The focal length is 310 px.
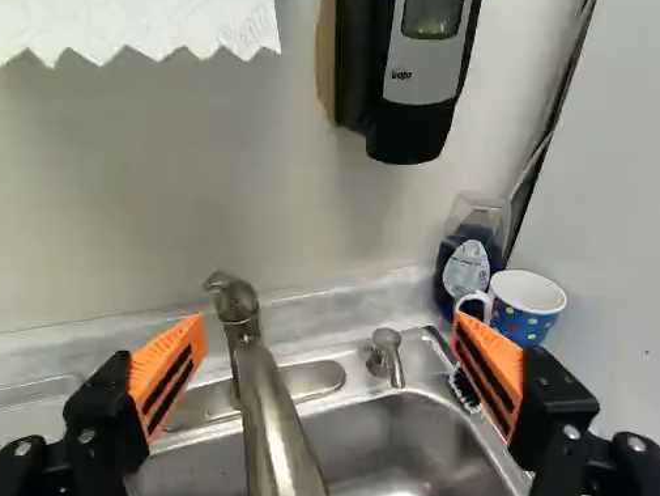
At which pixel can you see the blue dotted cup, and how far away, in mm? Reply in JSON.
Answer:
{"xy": [526, 308], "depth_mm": 395}

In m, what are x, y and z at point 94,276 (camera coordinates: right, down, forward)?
(-0.306, 0.037, 0.400)

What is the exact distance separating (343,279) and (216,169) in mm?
257

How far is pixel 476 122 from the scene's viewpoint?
16.77 inches

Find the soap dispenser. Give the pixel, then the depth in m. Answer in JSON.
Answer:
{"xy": [425, 39], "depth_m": 0.273}

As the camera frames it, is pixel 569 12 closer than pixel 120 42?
No

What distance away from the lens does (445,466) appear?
44.7cm

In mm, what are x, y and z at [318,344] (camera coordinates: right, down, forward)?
(-20, 161, 519)

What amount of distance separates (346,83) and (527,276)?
354 millimetres

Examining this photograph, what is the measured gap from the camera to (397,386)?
384 millimetres

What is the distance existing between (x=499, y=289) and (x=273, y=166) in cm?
34.2

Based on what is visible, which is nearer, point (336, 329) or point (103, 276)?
point (103, 276)

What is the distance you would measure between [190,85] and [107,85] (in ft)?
0.252

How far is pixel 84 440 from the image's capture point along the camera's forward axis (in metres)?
0.099

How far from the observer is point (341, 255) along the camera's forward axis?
49.4cm

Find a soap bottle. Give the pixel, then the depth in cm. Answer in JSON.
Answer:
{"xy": [468, 250], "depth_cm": 45.1}

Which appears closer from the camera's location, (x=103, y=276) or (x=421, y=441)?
(x=103, y=276)

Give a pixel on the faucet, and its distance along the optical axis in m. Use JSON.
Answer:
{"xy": [275, 444], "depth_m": 0.201}

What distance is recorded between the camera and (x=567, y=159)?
38.8cm

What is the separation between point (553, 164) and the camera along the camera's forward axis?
0.407 m

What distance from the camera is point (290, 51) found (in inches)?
13.13
